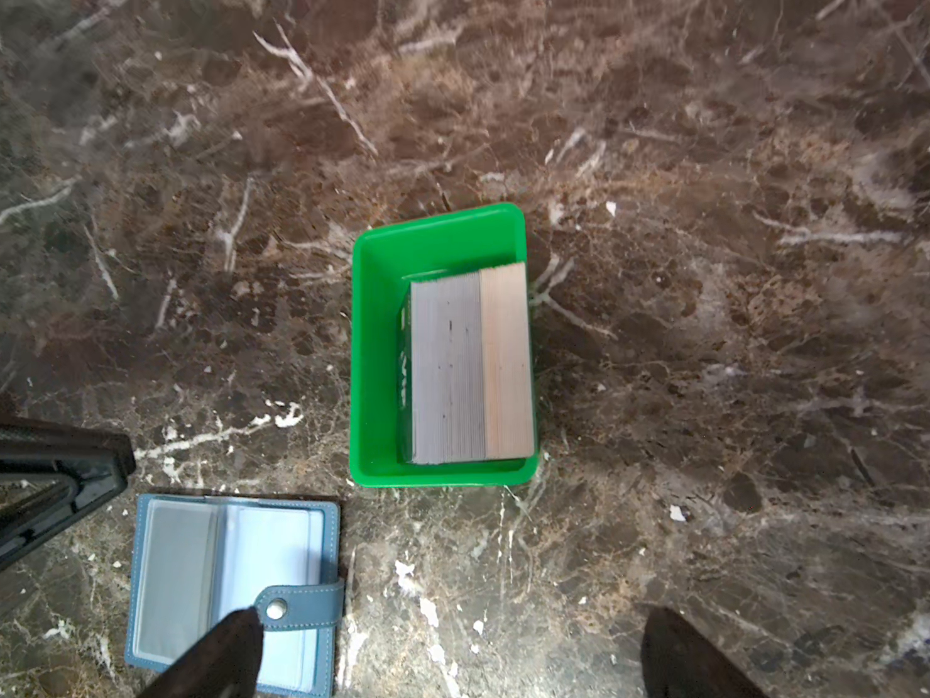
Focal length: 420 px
forward TCP travel left to the small green plastic tray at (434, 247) ... 189 mm.
left or right from the jaws to the card holder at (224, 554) ... Left.
lateral move to align with the small green plastic tray ... Left 5 mm.
gripper approach offset of the card holder ... 137 mm.
